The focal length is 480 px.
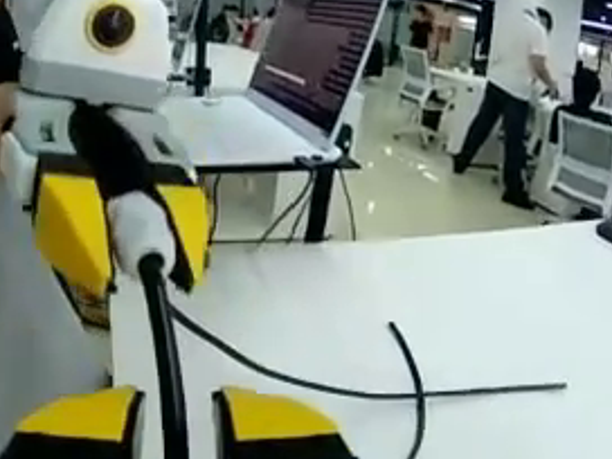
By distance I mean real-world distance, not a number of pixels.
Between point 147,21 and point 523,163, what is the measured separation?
12.024ft

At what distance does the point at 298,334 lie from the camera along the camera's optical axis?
52.0 centimetres

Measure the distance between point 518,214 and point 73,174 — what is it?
140.07 inches

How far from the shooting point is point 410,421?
1.391ft

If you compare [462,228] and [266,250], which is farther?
[462,228]

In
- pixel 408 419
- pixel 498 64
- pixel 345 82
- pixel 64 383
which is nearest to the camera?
pixel 64 383

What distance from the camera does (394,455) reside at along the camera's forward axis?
383mm

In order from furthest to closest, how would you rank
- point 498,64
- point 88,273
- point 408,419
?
point 498,64, point 408,419, point 88,273

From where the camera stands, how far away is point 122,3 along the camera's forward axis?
0.202 metres

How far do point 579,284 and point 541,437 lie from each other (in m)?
0.414

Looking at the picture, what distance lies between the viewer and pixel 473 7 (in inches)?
205.75

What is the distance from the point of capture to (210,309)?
52.9cm

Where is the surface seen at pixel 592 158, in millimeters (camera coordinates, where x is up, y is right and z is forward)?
(350, 1730, 2416)

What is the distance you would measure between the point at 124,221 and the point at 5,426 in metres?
0.196

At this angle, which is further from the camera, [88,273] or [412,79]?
[412,79]

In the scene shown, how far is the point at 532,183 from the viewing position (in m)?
3.404

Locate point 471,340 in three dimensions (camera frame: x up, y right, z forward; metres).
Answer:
(-0.138, 0.211, 0.558)

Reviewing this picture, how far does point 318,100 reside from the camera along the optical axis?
65.9 centimetres

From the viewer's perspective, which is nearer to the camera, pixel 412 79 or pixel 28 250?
pixel 28 250

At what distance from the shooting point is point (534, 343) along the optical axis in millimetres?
566

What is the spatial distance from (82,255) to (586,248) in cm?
101.1

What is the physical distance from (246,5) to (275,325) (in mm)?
4802

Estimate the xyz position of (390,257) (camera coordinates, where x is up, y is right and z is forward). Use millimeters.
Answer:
(-44, 131, 722)
